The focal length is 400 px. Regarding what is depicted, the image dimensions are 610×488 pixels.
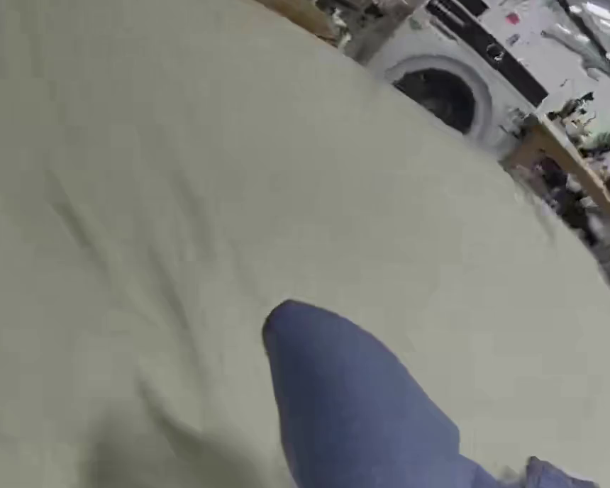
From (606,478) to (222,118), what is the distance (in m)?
0.67

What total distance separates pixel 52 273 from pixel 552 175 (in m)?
5.67

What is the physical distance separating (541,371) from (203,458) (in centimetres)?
44.7

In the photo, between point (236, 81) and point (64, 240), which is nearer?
point (64, 240)

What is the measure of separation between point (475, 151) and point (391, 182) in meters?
0.58

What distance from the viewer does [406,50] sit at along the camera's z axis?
4.209 feet

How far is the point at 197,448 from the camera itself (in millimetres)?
199

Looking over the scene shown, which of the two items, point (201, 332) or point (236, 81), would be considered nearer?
point (201, 332)

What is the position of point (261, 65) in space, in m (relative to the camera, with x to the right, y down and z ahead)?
(-0.076, -0.272, 0.594)

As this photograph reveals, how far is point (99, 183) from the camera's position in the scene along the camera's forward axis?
11.26 inches

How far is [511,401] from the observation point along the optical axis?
1.214 ft

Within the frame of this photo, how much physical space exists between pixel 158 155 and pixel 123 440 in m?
0.23

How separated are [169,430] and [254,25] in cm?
73.6

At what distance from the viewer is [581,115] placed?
5450 mm

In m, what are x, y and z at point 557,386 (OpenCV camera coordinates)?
(0.337, 0.182, 0.443)

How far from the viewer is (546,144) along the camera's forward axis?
1401 mm

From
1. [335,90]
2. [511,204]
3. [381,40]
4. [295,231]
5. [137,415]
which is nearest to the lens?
[137,415]

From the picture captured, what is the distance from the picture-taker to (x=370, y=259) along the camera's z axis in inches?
15.75

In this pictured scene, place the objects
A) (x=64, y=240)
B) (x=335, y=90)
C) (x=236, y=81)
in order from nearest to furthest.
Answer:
(x=64, y=240) → (x=236, y=81) → (x=335, y=90)

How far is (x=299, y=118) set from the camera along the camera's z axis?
1.748 feet

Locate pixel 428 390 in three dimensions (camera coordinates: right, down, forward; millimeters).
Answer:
(105, 124, 317)

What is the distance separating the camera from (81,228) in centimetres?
25.4

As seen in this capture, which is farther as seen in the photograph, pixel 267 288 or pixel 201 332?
pixel 267 288
